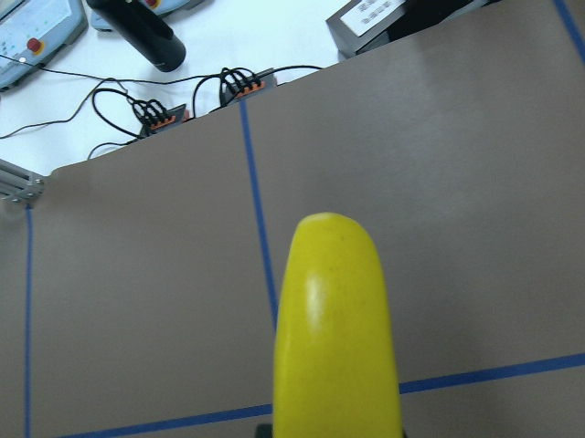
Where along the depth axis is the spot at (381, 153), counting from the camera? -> approximately 19.4in
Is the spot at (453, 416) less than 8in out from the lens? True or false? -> false
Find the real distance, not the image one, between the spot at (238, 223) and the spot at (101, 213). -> approximately 9.2in
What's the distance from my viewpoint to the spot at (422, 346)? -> approximately 16.7in
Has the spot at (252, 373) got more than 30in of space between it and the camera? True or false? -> false
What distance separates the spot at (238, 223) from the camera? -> approximately 21.2in
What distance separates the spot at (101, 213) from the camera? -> approximately 24.8in
